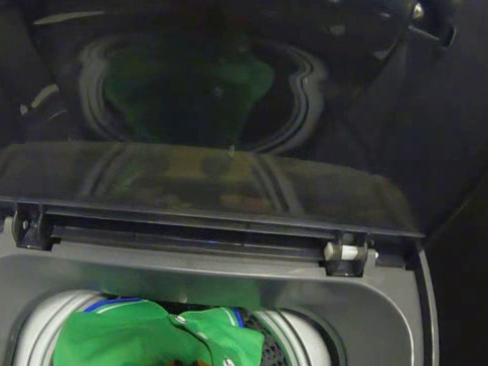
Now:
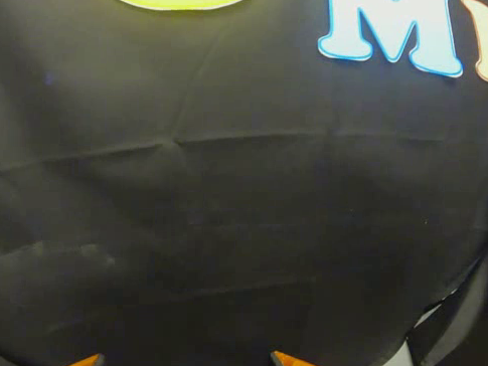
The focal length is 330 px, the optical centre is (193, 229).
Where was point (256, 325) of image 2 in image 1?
hidden
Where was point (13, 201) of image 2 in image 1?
out of view
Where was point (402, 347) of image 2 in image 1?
hidden
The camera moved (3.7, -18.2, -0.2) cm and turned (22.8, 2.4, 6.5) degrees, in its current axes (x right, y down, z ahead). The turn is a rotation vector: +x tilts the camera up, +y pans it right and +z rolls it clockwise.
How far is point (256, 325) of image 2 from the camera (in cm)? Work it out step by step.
Match in image 1: hidden, so can't triangulate
Depth by eye ≈ 75.9 cm
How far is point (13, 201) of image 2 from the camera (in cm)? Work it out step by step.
Match in image 1: out of view, so can't triangulate
Depth by eye ≈ 49.8 cm
